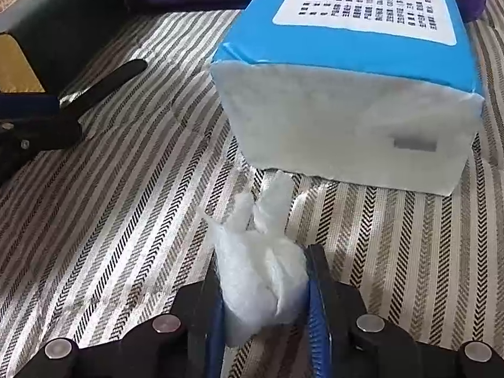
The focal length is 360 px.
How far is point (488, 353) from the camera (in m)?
0.060
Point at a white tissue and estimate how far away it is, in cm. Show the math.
Location: (260, 266)
Endpoints: (216, 265), (302, 252)
Size in pixels = √((302 - 216)² + (265 - 252)²) = 87 px
Real size ≈ 2.8 cm
Distance from the camera = focal length × real size / size in pixels = 360 × 2.8 / 87 = 11.6 cm
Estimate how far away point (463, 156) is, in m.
0.111
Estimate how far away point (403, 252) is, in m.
0.123
